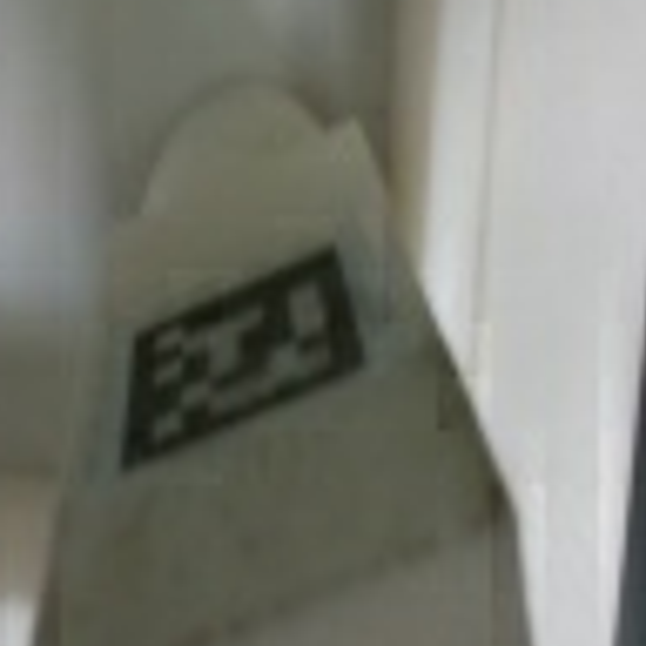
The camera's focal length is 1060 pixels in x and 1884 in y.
depth of the leg at (279, 474) ... 74 millimeters
distance the surface at (481, 50) to the leg at (279, 474) ... 61 millimeters
which nearer the surface at (346, 3) or the surface at (171, 602) ... the surface at (171, 602)
the surface at (117, 427) camera depth ... 87 millimeters
